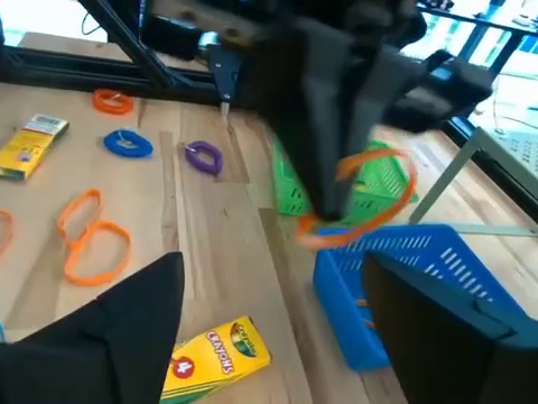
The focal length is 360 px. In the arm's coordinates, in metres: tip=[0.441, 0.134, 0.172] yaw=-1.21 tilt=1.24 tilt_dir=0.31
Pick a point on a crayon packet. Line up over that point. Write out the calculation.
Crayon packet: at (218, 354)
Spot straight below the gripper: below the image
Error right in the image ~ -0.005 m
Error up in the image ~ 0.057 m
Image right, in the arm's axes = (cos(yaw), sin(yaw)) = (cos(-1.21), sin(-1.21)) = (0.353, -0.936)
Image up, in the arm's axes = (-sin(yaw), cos(yaw)) = (0.936, 0.353)
Move = error right * image right + error up * image up = -0.005 * (0.353, -0.936) + 0.057 * (0.936, 0.353) = (0.052, 0.025) m
New position = tip + move = (0.441, 0.134) + (0.052, 0.025) = (0.493, 0.159) m
Distance to move = sqrt(0.052**2 + 0.025**2) = 0.058 m
Lined up already (within 0.02 m)? 0.058 >= 0.02, so no
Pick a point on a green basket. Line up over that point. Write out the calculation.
Green basket: at (379, 181)
Spot straight below the gripper: below the image
Error right in the image ~ 0.181 m
Error up in the image ~ 0.291 m
Image right, in the arm's axes = (cos(yaw), sin(yaw)) = (cos(-1.21), sin(-1.21)) = (0.353, -0.936)
Image up, in the arm's axes = (-sin(yaw), cos(yaw)) = (0.936, 0.353)
Move = error right * image right + error up * image up = 0.181 * (0.353, -0.936) + 0.291 * (0.936, 0.353) = (0.336, -0.067) m
New position = tip + move = (0.441, 0.134) + (0.336, -0.067) = (0.777, 0.067) m
Distance to move = sqrt(0.336**2 + (-0.067)**2) = 0.343 m
Lined up already (within 0.02 m)? 0.343 >= 0.02, so no
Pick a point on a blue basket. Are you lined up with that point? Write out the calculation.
Blue basket: at (418, 245)
Spot straight below the gripper: below the image
Error right in the image ~ 0.185 m
Error up in the image ~ 0.176 m
Image right, in the arm's axes = (cos(yaw), sin(yaw)) = (cos(-1.21), sin(-1.21)) = (0.353, -0.936)
Image up, in the arm's axes = (-sin(yaw), cos(yaw)) = (0.936, 0.353)
Move = error right * image right + error up * image up = 0.185 * (0.353, -0.936) + 0.176 * (0.936, 0.353) = (0.230, -0.111) m
New position = tip + move = (0.441, 0.134) + (0.230, -0.111) = (0.671, 0.023) m
Distance to move = sqrt(0.230**2 + (-0.111)**2) = 0.255 m
Lined up (within 0.02 m)? 0.255 >= 0.02, so no
